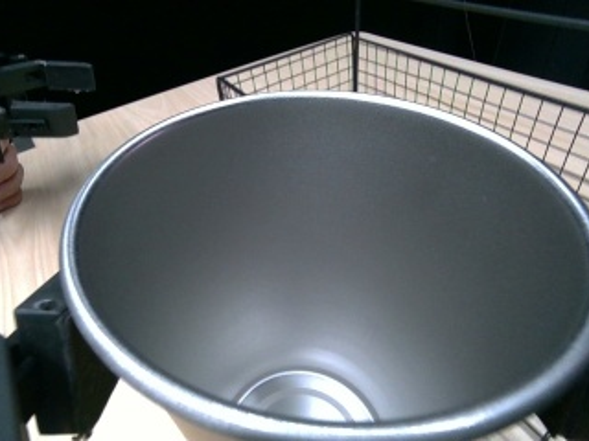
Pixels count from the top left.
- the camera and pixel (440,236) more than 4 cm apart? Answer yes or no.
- Yes
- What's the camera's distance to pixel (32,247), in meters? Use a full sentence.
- Along the camera's viewing axis, pixel (32,247) is 0.305 m out.
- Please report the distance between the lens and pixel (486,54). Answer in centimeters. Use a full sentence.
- From the viewpoint of this photo, pixel (486,54) is 148.8 cm away.
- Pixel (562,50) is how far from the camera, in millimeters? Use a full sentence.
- The depth of pixel (562,50) is 1352 mm.
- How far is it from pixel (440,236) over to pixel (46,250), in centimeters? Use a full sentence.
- From pixel (440,236) to pixel (46,250) it is 31.0 cm.
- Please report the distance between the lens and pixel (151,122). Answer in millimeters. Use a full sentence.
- Measured from the camera, pixel (151,122) is 465 mm away.
